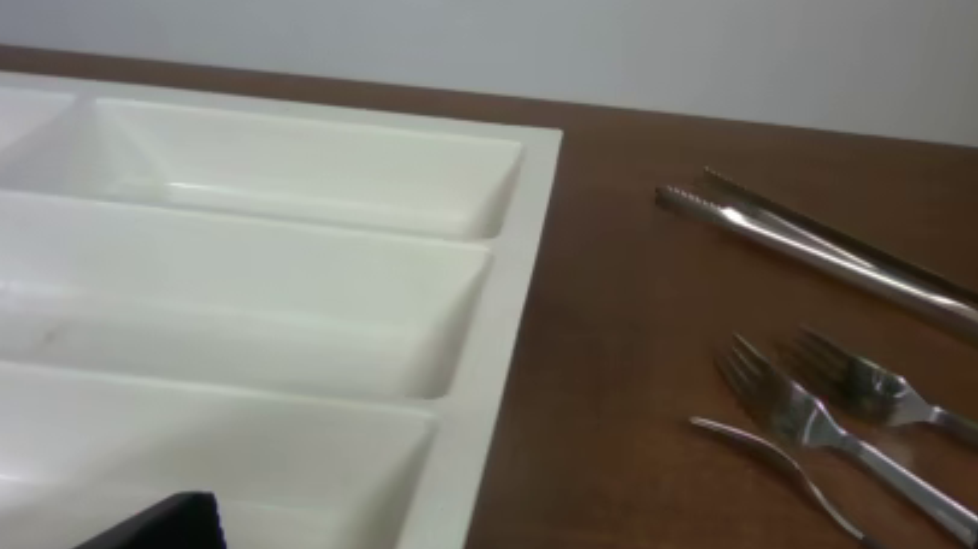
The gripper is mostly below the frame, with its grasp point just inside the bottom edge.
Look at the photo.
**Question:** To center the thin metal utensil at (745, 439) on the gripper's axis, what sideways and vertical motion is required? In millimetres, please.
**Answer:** right by 63; down by 136

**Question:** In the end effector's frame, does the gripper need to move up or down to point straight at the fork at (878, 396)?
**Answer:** down

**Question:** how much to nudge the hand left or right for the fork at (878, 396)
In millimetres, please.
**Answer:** right by 124

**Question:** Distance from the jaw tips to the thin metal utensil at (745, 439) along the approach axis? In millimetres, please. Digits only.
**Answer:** 191

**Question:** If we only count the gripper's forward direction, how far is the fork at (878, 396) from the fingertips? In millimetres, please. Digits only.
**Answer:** 212

